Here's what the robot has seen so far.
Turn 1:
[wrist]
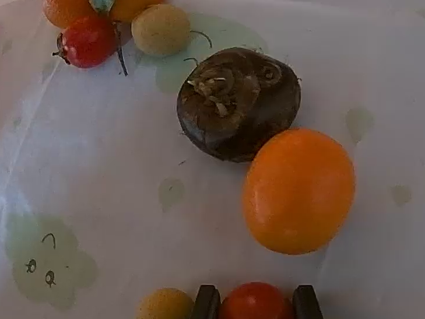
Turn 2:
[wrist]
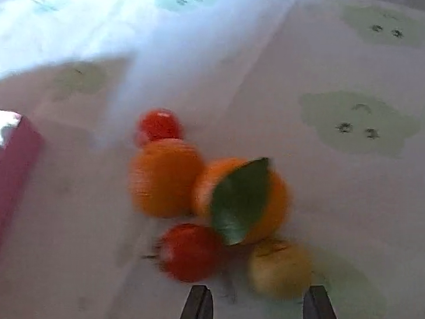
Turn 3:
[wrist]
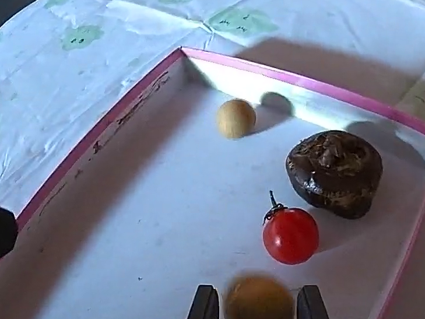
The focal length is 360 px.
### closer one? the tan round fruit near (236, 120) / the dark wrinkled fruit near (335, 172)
The dark wrinkled fruit.

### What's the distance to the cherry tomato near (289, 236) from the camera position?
~15.9cm.

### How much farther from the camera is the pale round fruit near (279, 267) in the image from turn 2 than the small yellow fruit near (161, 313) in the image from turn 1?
2.5cm.

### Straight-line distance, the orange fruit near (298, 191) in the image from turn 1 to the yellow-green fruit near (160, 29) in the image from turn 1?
~9.4cm.

